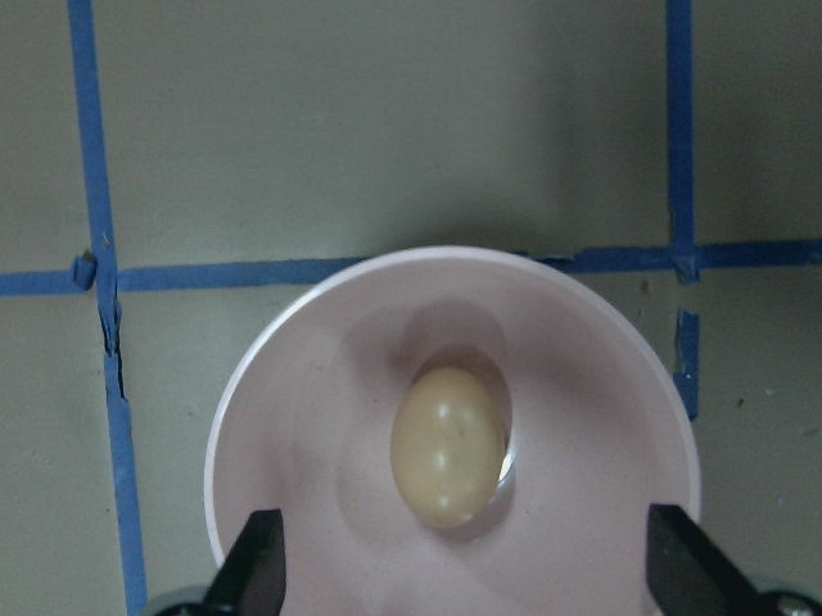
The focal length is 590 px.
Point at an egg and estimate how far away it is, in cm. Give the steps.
Pixel: (450, 430)
Opposite edges: (447, 367), (447, 526)
Size in pixels = 526 - 367 = 159 px
True size: about 5.6 cm
Distance = focal length * true size / size in pixels = 590 * 5.6 / 159 = 20.8 cm
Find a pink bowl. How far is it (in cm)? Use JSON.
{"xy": [600, 443], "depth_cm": 20.9}
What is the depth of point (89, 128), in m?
0.229
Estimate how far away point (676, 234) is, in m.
0.225
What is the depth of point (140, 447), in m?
0.243
